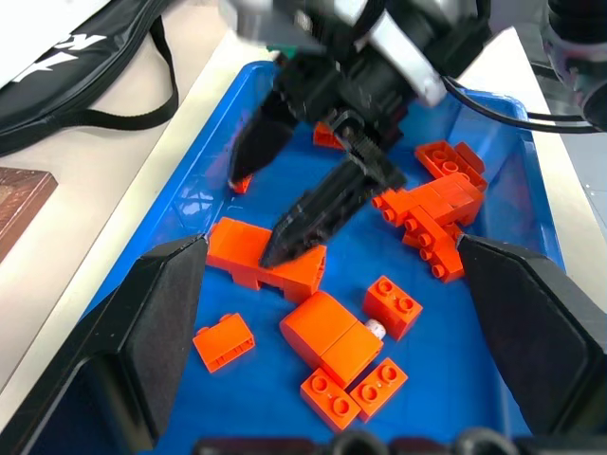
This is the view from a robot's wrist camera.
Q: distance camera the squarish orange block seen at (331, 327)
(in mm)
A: 196 mm.
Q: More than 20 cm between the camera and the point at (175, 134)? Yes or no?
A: Yes.
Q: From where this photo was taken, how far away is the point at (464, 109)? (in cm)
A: 30.0 cm.
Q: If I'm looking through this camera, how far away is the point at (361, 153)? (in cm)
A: 17.3 cm.
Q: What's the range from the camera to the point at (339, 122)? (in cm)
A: 17.5 cm.
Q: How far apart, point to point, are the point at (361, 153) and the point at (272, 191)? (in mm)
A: 131 mm.
